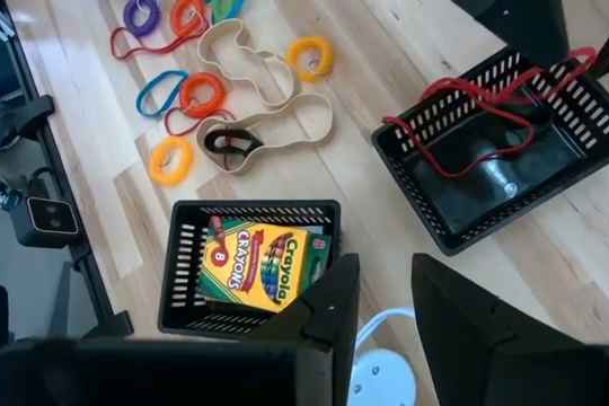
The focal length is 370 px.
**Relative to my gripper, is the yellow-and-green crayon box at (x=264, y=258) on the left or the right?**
Left.

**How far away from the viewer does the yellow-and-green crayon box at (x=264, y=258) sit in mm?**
313mm.

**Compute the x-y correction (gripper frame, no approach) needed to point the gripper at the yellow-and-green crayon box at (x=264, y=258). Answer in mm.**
Left: 85mm, down: 97mm.

